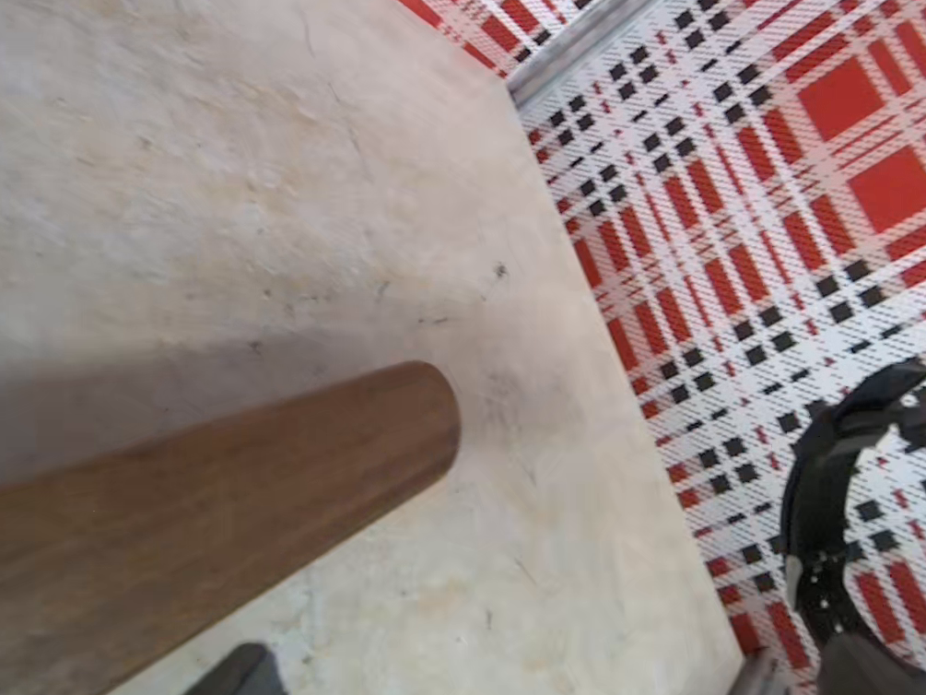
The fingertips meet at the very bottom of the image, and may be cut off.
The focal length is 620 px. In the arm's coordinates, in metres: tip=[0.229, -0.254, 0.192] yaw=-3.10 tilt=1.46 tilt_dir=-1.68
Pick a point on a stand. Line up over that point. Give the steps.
Stand: pixel (53, 531)
Going straight down, the gripper lands: below the picture
Gap right in the picture ≈ -0.053 m
Gap up in the picture ≈ 0.032 m
Picture right, in the arm's axes = (cos(yaw), sin(yaw)) = (cos(-3.10), sin(-3.10)) = (-0.999, -0.042)
Picture up, in the arm's axes = (-sin(yaw), cos(yaw)) = (0.042, -0.999)
Move = gap right × picture right + gap up × picture up = -0.053 × (-0.999, -0.042) + 0.032 × (0.042, -0.999) = (0.054, -0.030) m
Target = tip + move = (0.229, -0.254) + (0.054, -0.030) = (0.283, -0.284) m
Distance to move = √(0.054² + (-0.030)²) = 0.062 m
Lined up before the move (within 0.02 m)? 0.062 ≥ 0.02, so no
